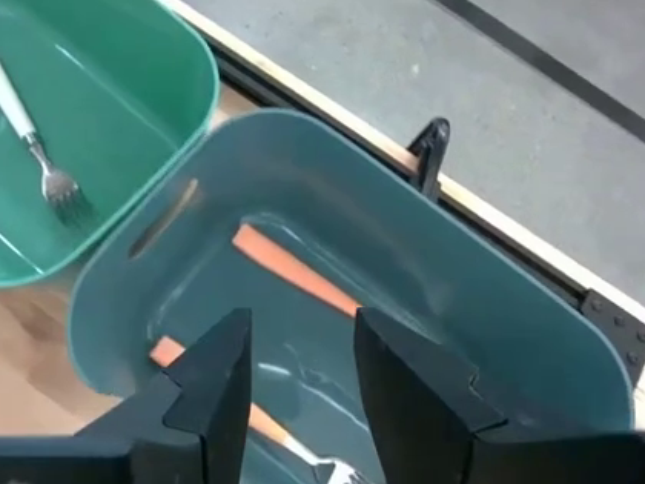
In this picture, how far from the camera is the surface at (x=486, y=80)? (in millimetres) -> 1531 mm
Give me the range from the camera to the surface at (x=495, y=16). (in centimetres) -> 160.9 cm
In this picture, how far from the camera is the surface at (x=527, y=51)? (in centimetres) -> 159.2 cm
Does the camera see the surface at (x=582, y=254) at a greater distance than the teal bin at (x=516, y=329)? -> yep
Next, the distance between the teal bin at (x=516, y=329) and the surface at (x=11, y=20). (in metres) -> 0.442 m
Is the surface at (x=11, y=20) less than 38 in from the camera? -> yep
